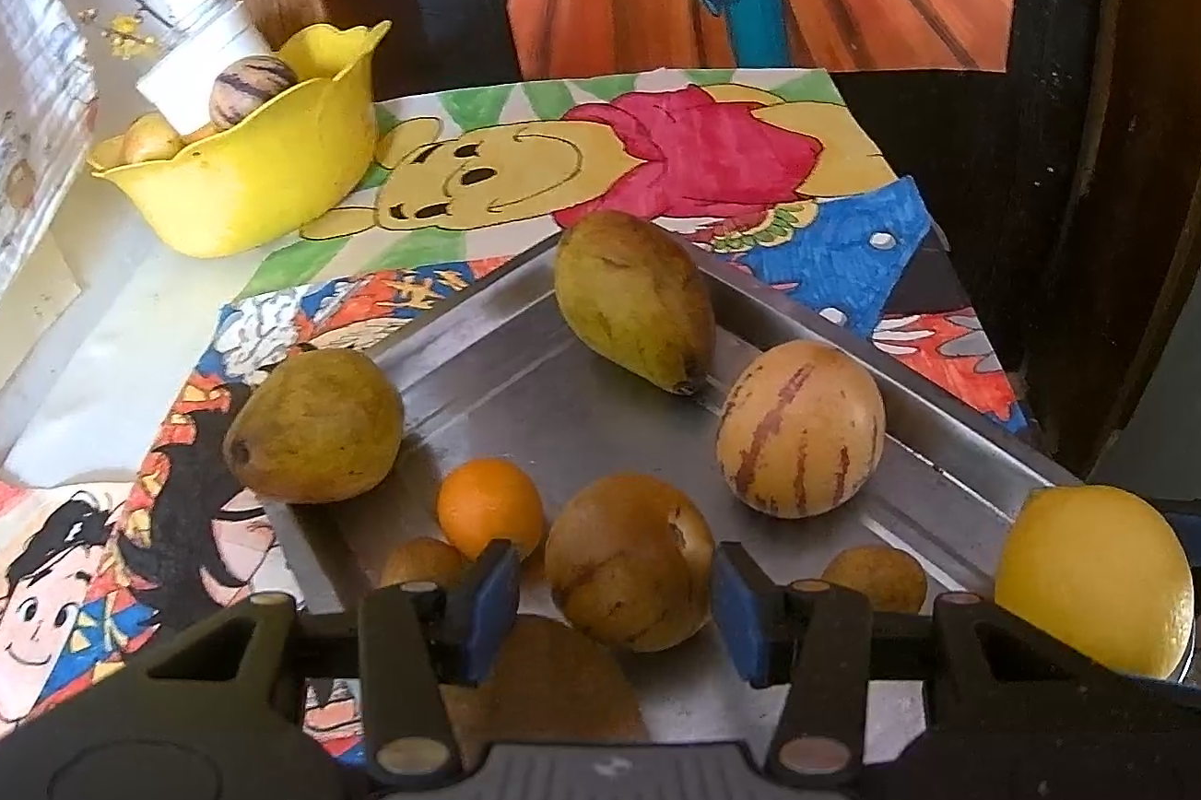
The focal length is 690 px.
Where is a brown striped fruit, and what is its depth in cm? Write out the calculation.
Pixel: (629, 560)
Edges: (623, 648), (630, 473)
Apparent size = √((630 − 623)² + (648 − 473)²) = 175 px
Physical size ≈ 4.0 cm
Depth = focal length × physical size / apparent size = 690 × 4.0 / 175 = 15.8 cm
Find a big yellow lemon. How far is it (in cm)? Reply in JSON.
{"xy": [1092, 591], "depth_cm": 12.1}
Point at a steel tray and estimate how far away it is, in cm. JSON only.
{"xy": [515, 378], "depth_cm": 27.2}
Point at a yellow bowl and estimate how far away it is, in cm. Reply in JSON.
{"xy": [256, 176], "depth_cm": 33.4}
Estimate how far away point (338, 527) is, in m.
0.230
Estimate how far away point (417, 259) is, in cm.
33.7
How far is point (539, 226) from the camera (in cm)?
34.9
